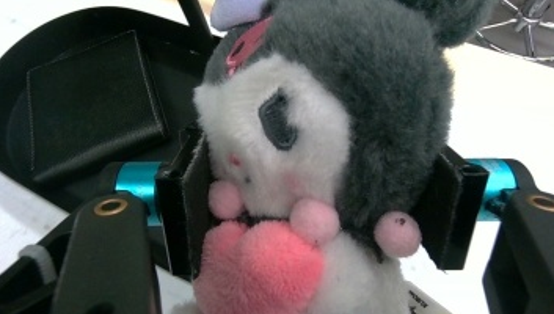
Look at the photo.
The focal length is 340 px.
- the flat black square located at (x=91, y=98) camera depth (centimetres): 25.0
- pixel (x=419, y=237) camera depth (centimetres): 8.4
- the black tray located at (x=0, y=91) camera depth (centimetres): 26.5
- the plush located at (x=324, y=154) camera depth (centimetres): 8.1
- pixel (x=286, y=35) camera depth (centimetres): 8.2
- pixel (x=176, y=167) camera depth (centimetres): 8.3
